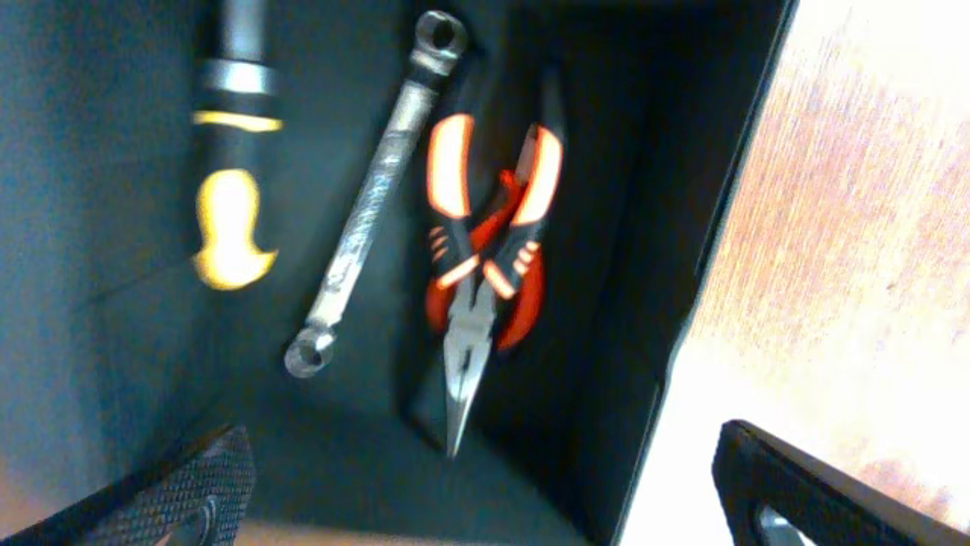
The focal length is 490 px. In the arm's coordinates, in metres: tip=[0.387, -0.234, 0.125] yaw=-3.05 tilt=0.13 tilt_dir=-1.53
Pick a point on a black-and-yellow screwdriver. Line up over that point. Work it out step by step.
Black-and-yellow screwdriver: at (234, 119)
Going straight down, the gripper lands at: (482, 270)
Gap right in the image ≈ -0.091 m
Gap up in the image ≈ 0.058 m
Image right, in the arm's axes = (cos(yaw), sin(yaw)) = (cos(-3.05), sin(-3.05)) = (-0.996, -0.091)
Image up, in the arm's axes = (-sin(yaw), cos(yaw)) = (0.091, -0.996)
Move = gap right × image right + gap up × image up = -0.091 × (-0.996, -0.091) + 0.058 × (0.091, -0.996) = (0.096, -0.049) m
Goal = tip + move = (0.387, -0.234) + (0.096, -0.049) = (0.483, -0.283) m
Distance to move = √(0.096² + (-0.049)²) = 0.108 m
Lined up already (within 0.02 m)? 0.108 ≥ 0.02, so no
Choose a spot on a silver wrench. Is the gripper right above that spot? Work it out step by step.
Silver wrench: at (435, 55)
Going straight down, the gripper lands at: (482, 270)
Gap right in the image ≈ -0.019 m
Gap up in the image ≈ 0.081 m
Image right, in the arm's axes = (cos(yaw), sin(yaw)) = (cos(-3.05), sin(-3.05)) = (-0.996, -0.091)
Image up, in the arm's axes = (-sin(yaw), cos(yaw)) = (0.091, -0.996)
Move = gap right × image right + gap up × image up = -0.019 × (-0.996, -0.091) + 0.081 × (0.091, -0.996) = (0.026, -0.079) m
Goal = tip + move = (0.387, -0.234) + (0.026, -0.079) = (0.413, -0.313) m
Distance to move = √(0.026² + (-0.079)²) = 0.083 m
Lined up (within 0.02 m)? 0.083 ≥ 0.02, so no
